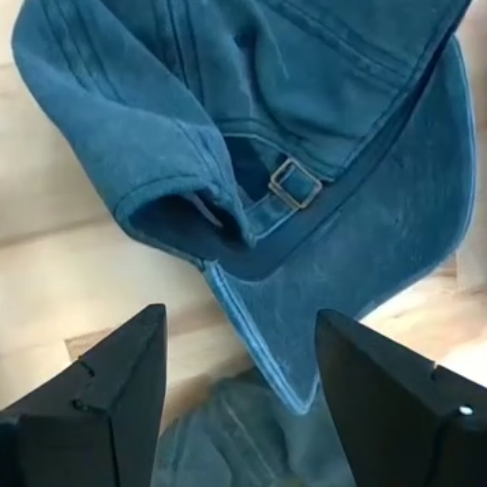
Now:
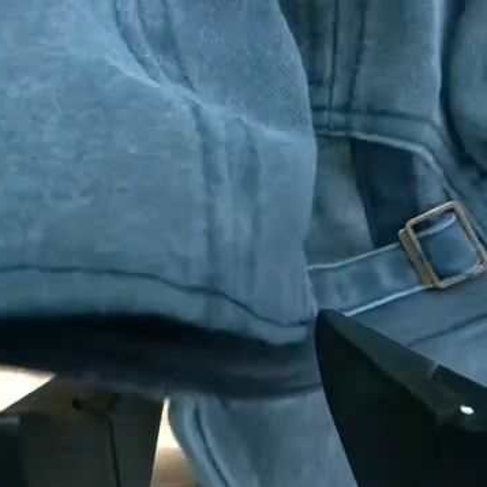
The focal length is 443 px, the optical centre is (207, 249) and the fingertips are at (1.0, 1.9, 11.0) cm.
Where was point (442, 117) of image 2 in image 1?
[262, 113]
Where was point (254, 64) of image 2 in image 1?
[171, 102]
